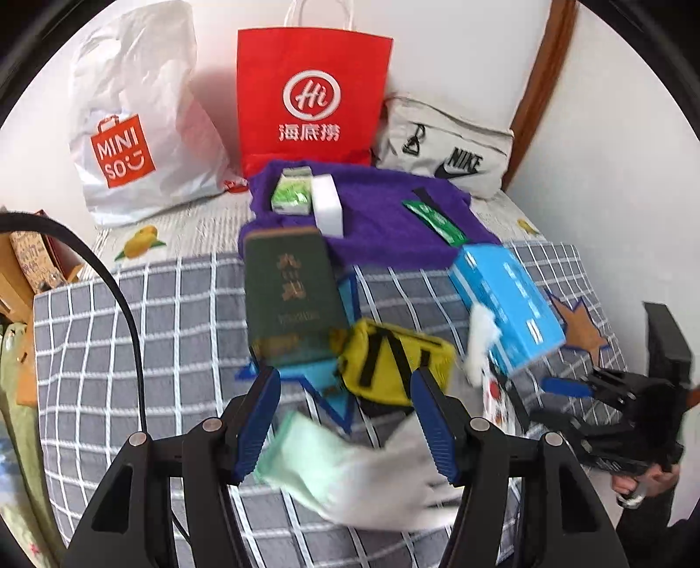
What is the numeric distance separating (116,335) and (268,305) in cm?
19.3

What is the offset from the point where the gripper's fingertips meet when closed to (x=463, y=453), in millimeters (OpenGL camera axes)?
(35, -10, 65)

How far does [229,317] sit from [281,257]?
0.081 m

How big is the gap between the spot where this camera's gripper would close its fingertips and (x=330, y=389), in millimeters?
109

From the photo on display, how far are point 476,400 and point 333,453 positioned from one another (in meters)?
0.150

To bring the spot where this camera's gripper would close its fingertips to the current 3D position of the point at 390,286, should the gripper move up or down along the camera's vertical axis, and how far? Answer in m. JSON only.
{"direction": "up", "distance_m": 0.055}

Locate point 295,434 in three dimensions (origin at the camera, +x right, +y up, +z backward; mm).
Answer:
(-40, -103, -192)

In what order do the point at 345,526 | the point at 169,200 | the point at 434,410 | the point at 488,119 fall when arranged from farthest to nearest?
the point at 488,119, the point at 169,200, the point at 345,526, the point at 434,410

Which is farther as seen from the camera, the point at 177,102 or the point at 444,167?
the point at 444,167

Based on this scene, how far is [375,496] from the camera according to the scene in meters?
0.176

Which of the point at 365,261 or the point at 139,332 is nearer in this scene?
the point at 139,332

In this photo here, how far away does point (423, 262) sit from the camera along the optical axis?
0.326 meters

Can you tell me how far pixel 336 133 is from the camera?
37.0 cm

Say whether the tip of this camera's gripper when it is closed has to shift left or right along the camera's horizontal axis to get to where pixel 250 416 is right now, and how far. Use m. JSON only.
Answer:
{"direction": "left", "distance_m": 0.031}

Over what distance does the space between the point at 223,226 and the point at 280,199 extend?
0.088 meters

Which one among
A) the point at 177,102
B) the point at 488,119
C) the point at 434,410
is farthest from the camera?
the point at 488,119

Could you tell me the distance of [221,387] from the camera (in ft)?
0.687

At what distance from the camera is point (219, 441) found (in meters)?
0.066

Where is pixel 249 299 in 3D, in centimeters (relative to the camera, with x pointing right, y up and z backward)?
(-7.6, 0.3, -20.3)

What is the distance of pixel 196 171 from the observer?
0.308 meters

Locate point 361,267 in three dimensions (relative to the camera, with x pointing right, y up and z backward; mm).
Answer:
(19, 43, -317)

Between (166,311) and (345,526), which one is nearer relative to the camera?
(345,526)

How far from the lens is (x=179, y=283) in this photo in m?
0.254

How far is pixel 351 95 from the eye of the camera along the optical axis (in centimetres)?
31.9

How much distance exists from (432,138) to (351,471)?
0.512m

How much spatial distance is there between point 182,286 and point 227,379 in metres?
0.118

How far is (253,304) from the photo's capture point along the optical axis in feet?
0.657
